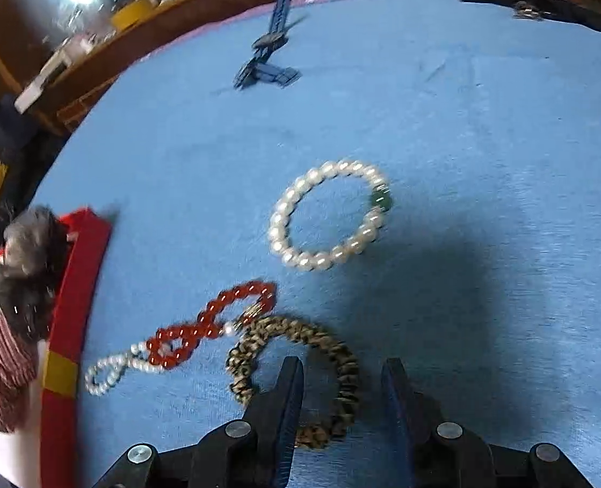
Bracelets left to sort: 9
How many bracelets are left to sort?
There are 9 bracelets left to sort.
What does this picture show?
It shows beaded bracelets and strands of beads lying on a blue surface, with the dark fingers of a gripper at the bottom edge.
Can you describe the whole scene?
A blue surface holds a pearly white bracelet with a green bead, a mottled brown and black ring, and a strand of red and white beads. A red-edged box with dark and reddish items in it sits at the left, and a dark blue knotted-looking item lies near the top. Black gripper fingers reach in from the bottom.
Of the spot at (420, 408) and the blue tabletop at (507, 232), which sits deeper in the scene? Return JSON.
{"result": "blue tabletop at (507, 232)"}
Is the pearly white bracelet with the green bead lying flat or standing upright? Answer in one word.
Flat
